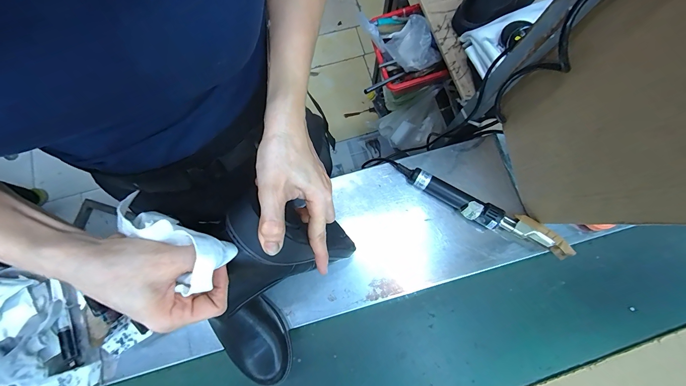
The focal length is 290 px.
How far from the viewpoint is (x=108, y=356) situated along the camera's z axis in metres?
0.482

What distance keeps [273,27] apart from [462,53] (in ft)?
1.812

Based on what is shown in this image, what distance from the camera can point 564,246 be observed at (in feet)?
1.596

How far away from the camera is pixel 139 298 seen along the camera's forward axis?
0.214 metres

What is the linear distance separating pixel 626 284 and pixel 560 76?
16.43 inches

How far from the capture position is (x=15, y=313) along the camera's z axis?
1.555ft

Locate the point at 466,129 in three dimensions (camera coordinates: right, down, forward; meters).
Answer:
(0.261, -0.134, 0.618)

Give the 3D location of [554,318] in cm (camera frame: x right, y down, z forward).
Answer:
(37.8, 22.4, 52.2)

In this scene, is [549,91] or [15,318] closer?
[549,91]

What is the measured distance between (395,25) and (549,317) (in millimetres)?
722

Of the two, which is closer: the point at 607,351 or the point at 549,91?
the point at 549,91

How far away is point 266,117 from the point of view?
0.248m

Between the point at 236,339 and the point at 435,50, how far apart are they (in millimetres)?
783

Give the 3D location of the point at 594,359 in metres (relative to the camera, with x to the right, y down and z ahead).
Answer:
(0.433, 0.286, 0.505)

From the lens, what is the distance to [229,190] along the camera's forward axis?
13.42 inches

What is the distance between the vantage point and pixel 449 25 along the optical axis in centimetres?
67.7

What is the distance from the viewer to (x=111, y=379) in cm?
48.1

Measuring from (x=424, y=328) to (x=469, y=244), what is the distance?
0.547ft

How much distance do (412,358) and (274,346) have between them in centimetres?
23.7

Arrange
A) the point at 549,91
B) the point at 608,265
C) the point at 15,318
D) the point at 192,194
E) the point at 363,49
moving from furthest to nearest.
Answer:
the point at 363,49
the point at 608,265
the point at 15,318
the point at 549,91
the point at 192,194

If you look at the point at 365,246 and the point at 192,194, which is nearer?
the point at 192,194

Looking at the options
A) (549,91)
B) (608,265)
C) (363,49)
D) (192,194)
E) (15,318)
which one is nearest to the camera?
(192,194)

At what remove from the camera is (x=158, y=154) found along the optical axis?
272 mm
